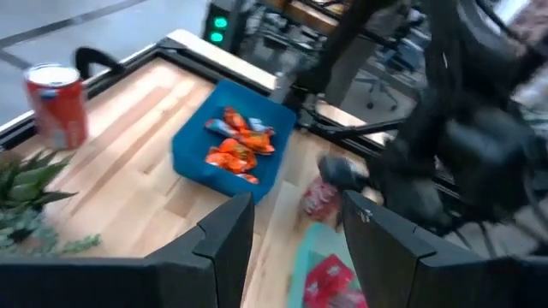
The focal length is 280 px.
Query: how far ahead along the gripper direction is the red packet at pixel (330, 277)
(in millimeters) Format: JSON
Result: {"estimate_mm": 260}
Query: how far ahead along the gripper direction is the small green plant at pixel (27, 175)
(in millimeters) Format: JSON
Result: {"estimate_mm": 171}
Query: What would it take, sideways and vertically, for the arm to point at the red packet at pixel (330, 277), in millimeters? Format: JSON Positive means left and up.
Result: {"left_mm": -78, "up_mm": -285}
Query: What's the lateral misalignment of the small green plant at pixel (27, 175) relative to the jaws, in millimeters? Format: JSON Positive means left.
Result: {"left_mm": 276}
